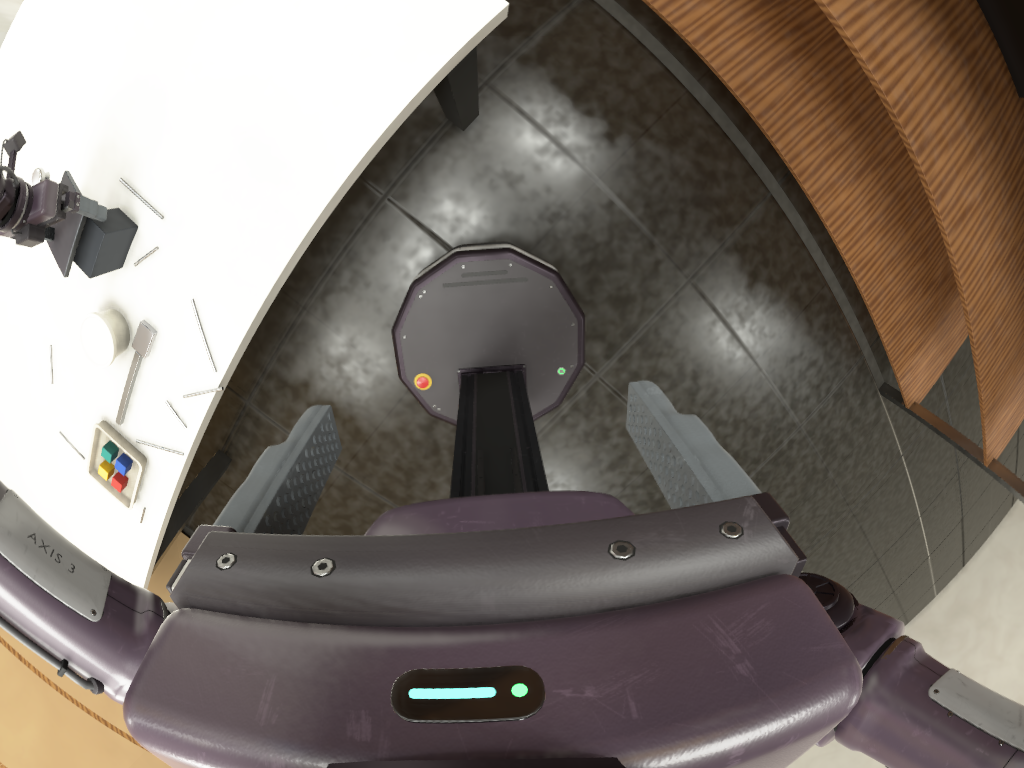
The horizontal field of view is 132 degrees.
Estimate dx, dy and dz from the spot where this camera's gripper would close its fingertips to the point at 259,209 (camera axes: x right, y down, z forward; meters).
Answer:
(-0.327, -0.247, 0.334)

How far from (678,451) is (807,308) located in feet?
5.695

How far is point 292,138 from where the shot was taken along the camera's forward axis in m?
0.464

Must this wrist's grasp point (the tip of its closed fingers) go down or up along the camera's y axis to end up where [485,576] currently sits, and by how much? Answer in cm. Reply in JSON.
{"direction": "down", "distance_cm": 1.8}

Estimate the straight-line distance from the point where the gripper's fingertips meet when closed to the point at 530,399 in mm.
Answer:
1055

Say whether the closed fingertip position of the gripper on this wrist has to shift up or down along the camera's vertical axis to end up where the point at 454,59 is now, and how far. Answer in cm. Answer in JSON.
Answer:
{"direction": "up", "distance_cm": 42.5}

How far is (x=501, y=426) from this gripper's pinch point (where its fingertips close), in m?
0.733

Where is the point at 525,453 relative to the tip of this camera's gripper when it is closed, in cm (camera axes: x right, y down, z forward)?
(3.6, 11.4, 63.4)

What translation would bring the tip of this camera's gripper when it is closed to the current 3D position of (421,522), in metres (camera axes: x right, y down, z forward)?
(-0.065, 0.104, 0.194)

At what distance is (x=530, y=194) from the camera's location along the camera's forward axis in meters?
1.234

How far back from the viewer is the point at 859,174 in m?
1.016

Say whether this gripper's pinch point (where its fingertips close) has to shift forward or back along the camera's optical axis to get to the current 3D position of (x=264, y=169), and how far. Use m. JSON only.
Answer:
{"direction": "forward", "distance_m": 0.313}

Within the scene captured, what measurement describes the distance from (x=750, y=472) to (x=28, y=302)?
2.415m

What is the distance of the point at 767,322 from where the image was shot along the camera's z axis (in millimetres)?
1445

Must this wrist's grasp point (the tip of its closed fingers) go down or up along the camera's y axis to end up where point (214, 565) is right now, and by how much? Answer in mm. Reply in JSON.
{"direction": "down", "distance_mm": 21}

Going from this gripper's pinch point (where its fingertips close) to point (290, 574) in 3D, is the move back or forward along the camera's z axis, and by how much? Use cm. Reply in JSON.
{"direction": "back", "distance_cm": 9.9}

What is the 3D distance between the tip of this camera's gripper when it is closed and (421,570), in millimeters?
98

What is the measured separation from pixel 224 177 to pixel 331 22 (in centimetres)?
25.3

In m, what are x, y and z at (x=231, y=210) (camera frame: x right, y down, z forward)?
(-0.385, -0.238, 0.492)

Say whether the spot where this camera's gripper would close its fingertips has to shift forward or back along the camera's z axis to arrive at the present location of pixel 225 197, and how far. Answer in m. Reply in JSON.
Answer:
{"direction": "forward", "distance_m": 0.321}
